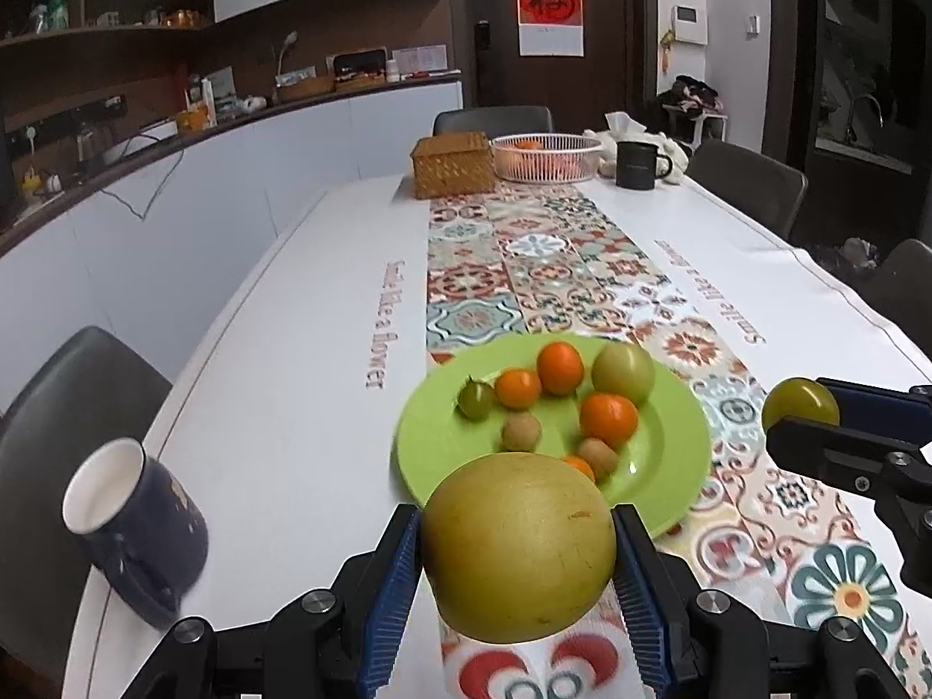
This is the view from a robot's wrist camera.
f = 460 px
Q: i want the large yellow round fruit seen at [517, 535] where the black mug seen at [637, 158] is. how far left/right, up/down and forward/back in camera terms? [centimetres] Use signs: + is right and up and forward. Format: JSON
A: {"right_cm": 24.7, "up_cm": 51.1, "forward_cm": 71.5}
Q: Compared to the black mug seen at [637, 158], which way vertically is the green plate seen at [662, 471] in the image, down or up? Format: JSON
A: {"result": "down"}
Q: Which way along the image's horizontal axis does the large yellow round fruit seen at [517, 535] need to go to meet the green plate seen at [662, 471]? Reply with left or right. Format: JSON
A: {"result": "right"}
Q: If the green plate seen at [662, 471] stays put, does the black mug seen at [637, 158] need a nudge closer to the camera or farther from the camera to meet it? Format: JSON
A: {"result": "closer"}
